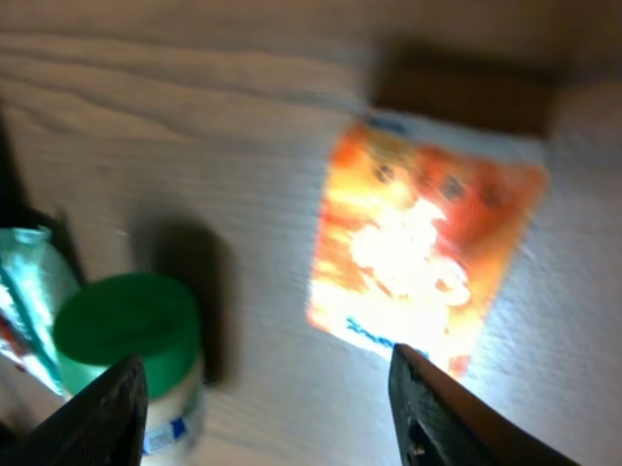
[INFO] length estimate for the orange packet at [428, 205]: 72 mm.
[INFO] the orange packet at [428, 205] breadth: 49 mm.
